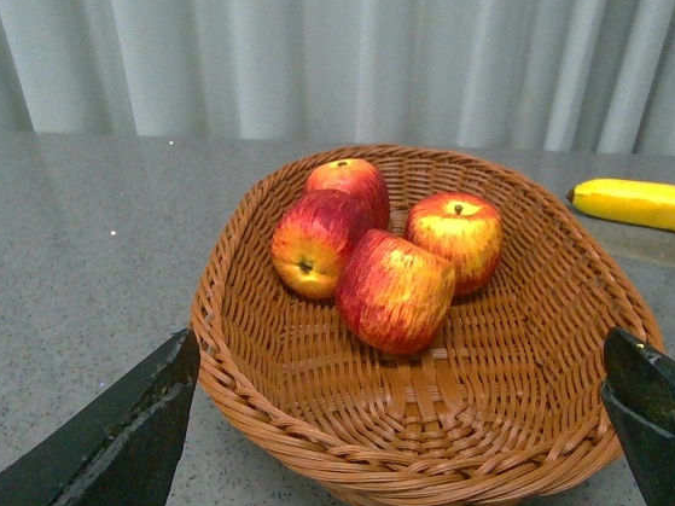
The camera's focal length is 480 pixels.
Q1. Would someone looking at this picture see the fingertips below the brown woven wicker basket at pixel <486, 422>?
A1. no

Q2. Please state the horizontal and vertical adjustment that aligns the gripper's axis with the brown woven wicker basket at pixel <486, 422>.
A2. 6.2 centimeters right; 13.9 centimeters down

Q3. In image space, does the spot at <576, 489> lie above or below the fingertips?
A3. below

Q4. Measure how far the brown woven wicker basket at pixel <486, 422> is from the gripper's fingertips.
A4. 17.7 centimeters

